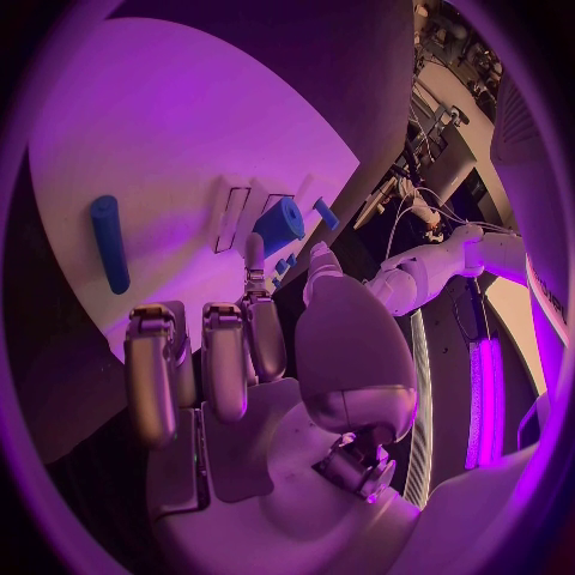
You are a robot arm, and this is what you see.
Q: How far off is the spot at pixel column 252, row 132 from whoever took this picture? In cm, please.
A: Roughly 8.7 centimeters
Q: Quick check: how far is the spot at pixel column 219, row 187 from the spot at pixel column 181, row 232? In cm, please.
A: Roughly 3.9 centimeters
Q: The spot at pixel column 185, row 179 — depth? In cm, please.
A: Roughly 7.7 centimeters
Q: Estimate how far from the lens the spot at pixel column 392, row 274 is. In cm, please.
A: Roughly 29.3 centimeters
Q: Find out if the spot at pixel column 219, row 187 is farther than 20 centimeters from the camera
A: No
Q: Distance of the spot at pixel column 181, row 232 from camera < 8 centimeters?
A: No
